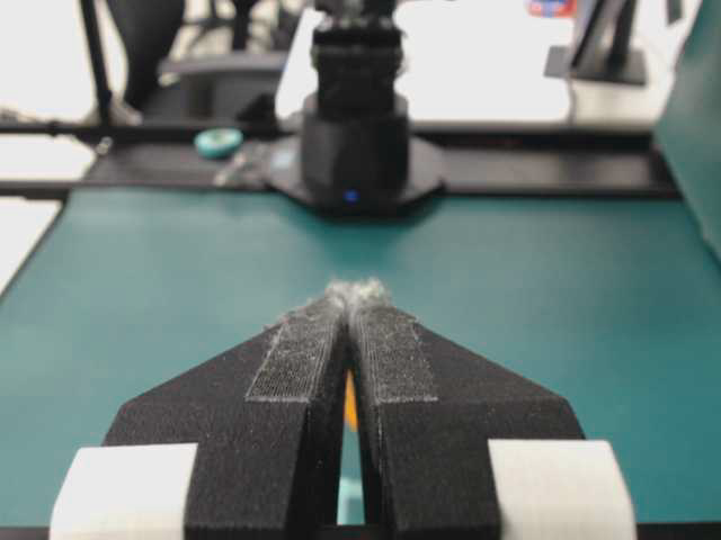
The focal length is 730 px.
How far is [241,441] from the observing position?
8.0 cm

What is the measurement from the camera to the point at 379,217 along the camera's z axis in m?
0.771

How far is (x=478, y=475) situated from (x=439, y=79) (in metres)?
1.060

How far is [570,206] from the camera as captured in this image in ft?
2.636

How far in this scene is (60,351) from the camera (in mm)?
569

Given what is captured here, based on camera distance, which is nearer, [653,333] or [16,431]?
[16,431]

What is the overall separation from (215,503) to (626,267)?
0.680 metres

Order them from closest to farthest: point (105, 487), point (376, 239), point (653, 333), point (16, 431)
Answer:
point (105, 487) → point (16, 431) → point (653, 333) → point (376, 239)

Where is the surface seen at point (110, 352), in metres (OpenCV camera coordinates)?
(-0.190, 0.056, 0.569)

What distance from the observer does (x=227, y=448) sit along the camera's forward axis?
0.259 ft

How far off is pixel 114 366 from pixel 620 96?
0.821 meters

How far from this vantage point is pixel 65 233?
727mm

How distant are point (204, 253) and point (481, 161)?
36.0 centimetres

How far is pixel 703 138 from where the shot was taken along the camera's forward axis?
70.0 cm

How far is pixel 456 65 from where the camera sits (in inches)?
44.87

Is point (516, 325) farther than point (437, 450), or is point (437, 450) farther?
point (516, 325)

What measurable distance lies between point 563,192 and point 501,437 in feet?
2.546

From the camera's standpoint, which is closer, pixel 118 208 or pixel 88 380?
pixel 88 380

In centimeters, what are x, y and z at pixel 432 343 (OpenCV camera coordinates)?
(1.2, 1.0, 11.5)

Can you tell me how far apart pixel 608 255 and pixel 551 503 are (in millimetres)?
678

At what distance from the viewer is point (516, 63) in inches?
45.95

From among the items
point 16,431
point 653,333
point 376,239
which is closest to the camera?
point 16,431

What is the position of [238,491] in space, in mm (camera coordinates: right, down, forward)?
(-12, 22, 77)
